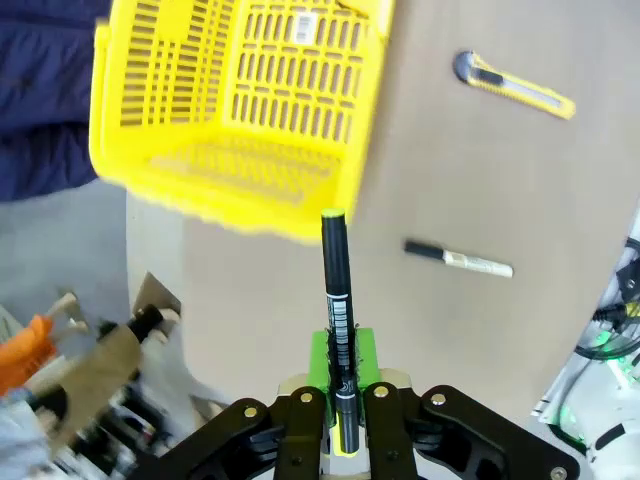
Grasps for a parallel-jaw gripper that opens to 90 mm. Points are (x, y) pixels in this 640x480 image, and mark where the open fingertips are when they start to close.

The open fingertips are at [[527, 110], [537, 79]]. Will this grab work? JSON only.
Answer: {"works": true}

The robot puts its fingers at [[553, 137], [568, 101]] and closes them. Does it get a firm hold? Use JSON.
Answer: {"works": false, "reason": "off_balance"}

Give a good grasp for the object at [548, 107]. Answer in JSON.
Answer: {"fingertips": [[508, 106], [521, 69]]}

